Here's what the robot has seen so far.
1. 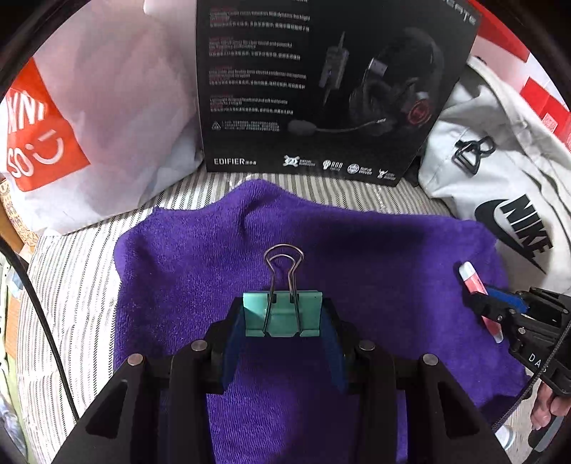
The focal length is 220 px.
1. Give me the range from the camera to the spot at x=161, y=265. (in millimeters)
Roughly 122 mm
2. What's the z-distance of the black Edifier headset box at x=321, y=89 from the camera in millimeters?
Roughly 128 mm
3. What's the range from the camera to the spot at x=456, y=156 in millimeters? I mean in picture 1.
Roughly 158 mm
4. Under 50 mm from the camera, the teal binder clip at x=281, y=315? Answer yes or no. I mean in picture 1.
No
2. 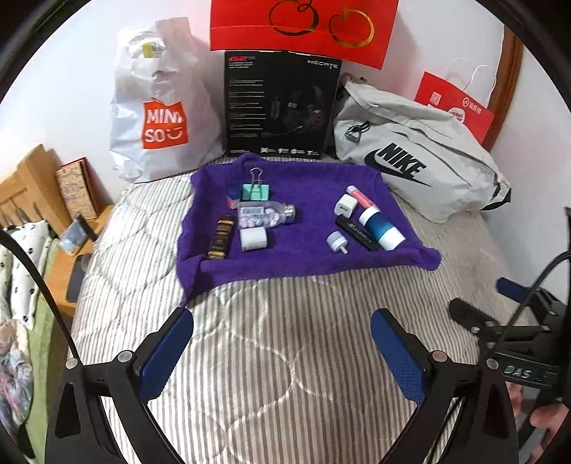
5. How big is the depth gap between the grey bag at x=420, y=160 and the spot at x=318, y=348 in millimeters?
Roughly 93 mm
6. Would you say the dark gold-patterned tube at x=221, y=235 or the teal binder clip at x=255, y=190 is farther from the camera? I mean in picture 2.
The teal binder clip
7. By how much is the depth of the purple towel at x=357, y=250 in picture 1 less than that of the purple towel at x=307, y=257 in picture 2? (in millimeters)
103 mm
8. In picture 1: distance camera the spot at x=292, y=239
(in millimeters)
Roughly 140 mm
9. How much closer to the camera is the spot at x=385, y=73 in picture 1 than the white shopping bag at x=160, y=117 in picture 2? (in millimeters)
154 mm
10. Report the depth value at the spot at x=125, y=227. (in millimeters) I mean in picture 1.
Roughly 158 mm
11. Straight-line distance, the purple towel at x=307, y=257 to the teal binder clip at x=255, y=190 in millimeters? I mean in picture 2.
Roughly 154 mm
